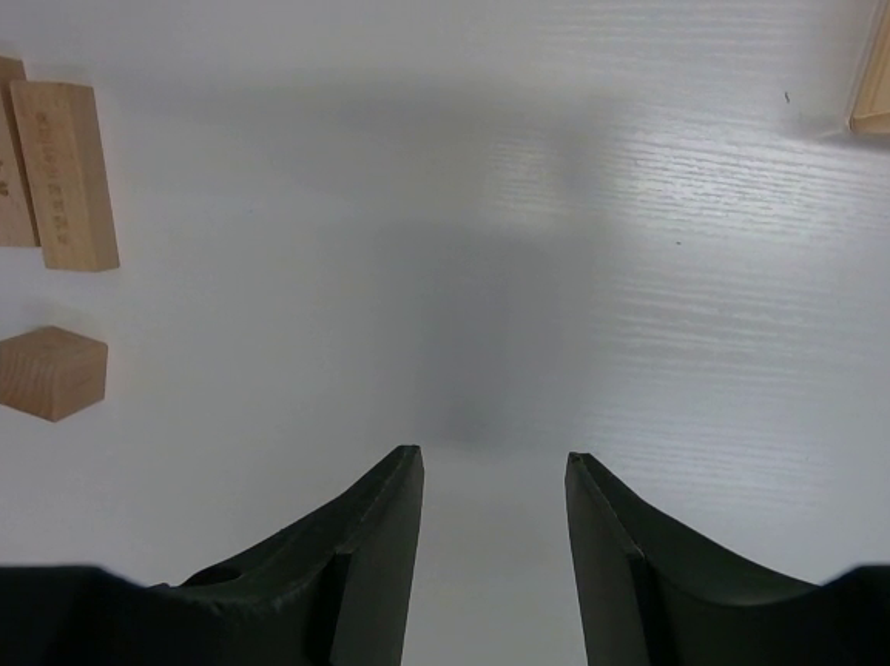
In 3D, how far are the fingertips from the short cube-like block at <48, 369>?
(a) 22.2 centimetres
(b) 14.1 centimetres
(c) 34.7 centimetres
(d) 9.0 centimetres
a
